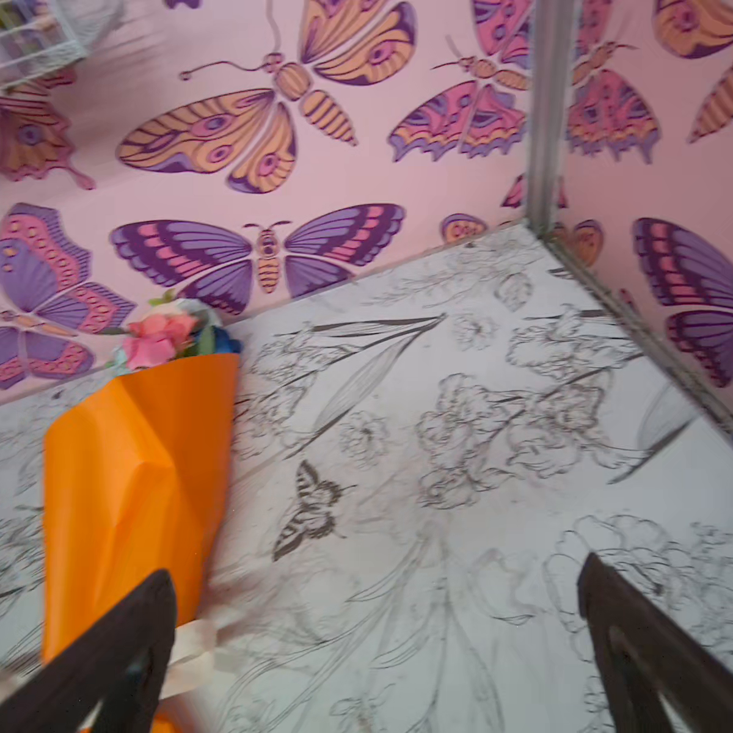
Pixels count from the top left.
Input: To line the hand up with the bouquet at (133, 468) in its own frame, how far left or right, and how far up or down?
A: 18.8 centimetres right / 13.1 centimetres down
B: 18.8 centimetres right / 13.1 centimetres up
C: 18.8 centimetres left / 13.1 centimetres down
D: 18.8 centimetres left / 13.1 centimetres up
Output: C
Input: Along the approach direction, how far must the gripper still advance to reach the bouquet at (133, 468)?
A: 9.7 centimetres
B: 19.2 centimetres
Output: B
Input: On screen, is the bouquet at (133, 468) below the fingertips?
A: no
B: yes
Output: A
